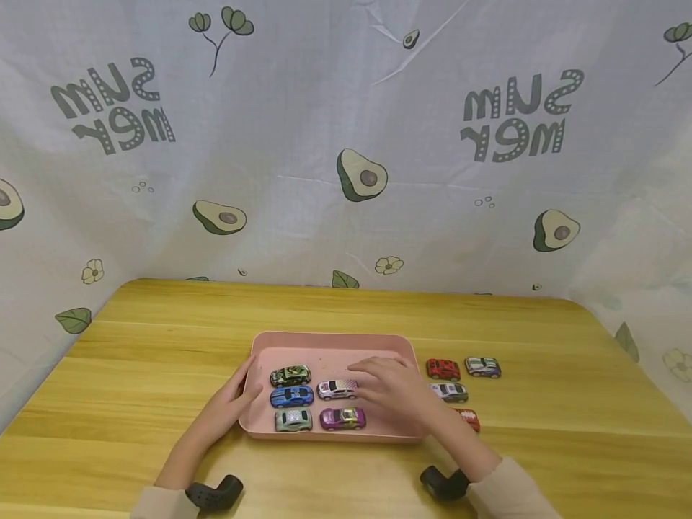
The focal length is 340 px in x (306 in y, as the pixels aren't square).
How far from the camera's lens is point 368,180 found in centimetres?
56.6

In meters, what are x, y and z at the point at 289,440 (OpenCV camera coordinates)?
(-0.078, 0.274, 0.454)

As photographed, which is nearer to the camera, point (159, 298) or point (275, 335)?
point (275, 335)

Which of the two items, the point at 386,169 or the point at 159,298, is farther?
the point at 159,298

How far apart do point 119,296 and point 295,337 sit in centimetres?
39.0

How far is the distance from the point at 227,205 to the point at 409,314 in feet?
1.36

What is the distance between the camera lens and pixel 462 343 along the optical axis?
0.63m

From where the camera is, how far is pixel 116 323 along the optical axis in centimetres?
59.0

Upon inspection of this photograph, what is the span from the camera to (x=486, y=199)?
23.63 inches

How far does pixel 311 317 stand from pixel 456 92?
0.47 metres

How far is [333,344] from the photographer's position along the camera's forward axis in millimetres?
592

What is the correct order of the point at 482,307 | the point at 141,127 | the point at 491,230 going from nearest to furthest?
1. the point at 141,127
2. the point at 491,230
3. the point at 482,307

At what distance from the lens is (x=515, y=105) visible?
509mm

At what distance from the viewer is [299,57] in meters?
0.45

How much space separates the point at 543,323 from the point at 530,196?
0.28 m

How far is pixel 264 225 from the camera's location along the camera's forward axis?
63.2 cm

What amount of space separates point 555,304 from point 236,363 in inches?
25.48

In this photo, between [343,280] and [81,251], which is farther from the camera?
[343,280]

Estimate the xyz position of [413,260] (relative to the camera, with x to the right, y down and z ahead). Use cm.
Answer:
(13.5, 0.2, 69.8)

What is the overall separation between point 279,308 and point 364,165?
1.128ft

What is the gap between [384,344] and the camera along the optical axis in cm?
59.2

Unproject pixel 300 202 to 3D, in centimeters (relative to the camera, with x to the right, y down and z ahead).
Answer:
(-8.3, -11.3, 59.9)

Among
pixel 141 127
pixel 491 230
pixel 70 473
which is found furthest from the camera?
pixel 491 230
